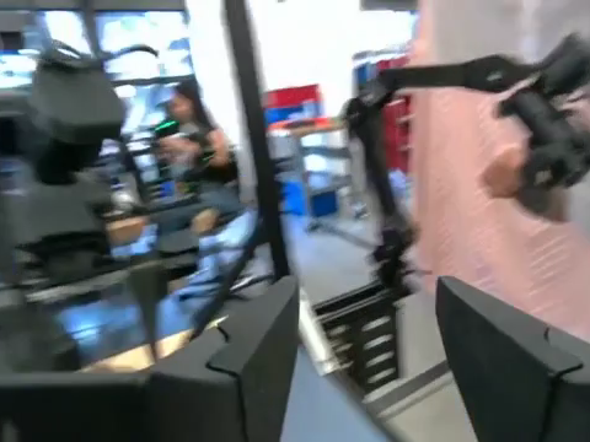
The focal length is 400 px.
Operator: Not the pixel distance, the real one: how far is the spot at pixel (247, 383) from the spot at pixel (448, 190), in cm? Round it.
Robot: 247 cm.
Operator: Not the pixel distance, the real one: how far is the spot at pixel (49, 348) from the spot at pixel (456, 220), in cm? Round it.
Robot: 236 cm.
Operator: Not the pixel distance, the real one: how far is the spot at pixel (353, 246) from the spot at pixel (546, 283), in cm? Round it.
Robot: 173 cm.
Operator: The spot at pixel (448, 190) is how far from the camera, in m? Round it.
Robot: 2.34 m.
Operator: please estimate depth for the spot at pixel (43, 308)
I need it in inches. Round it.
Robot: 12 in.
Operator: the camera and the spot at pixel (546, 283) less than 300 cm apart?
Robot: Yep.
